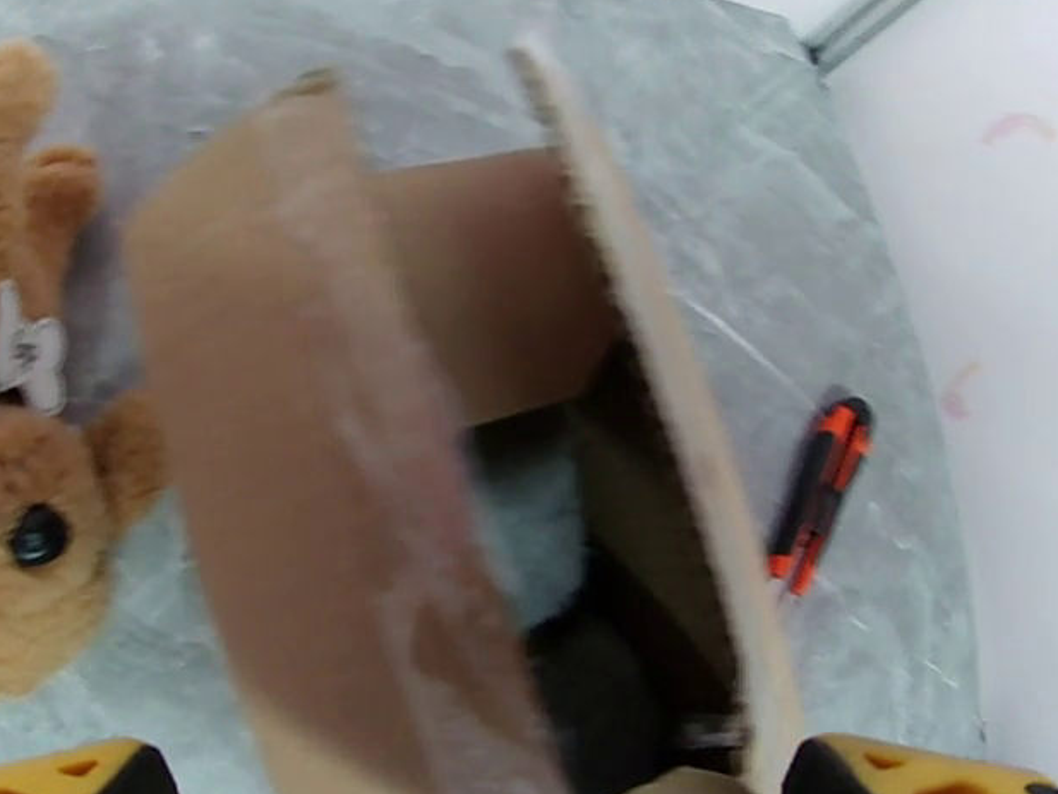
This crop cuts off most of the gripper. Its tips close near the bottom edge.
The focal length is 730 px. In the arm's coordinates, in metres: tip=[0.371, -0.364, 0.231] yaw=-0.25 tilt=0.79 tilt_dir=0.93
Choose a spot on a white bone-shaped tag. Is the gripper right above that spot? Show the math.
White bone-shaped tag: at (23, 348)
Going straight down, the gripper lands at: (304, 658)
Error right in the image ≈ -0.114 m
Error up in the image ≈ 0.100 m
Image right, in the arm's axes = (cos(yaw), sin(yaw)) = (cos(-0.25), sin(-0.25)) = (0.969, -0.247)
Image up, in the arm's axes = (-sin(yaw), cos(yaw)) = (0.247, 0.969)
Move = error right * image right + error up * image up = -0.114 * (0.969, -0.247) + 0.100 * (0.247, 0.969) = (-0.086, 0.125) m
Goal = tip + move = (0.371, -0.364) + (-0.086, 0.125) = (0.285, -0.239) m
Distance to move = sqrt((-0.086)^2 + 0.125^2) = 0.152 m
Lined up (within 0.02 m)? 0.152 >= 0.02, so no
